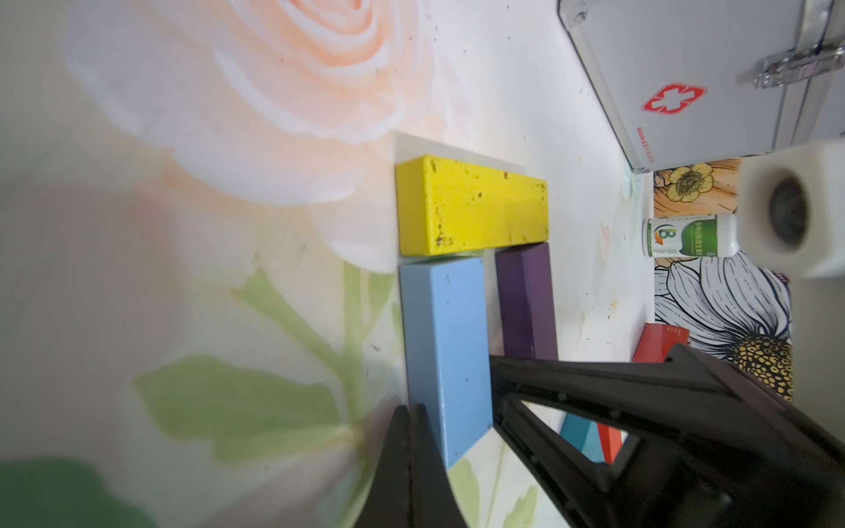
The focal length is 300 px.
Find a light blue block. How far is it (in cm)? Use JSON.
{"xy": [444, 303], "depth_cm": 9.3}
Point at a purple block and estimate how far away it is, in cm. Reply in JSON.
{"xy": [523, 266], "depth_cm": 13.2}
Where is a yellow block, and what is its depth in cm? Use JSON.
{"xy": [468, 207], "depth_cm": 10.2}
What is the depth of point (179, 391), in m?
0.059
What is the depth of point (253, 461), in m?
0.068
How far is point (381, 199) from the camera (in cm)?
9.4
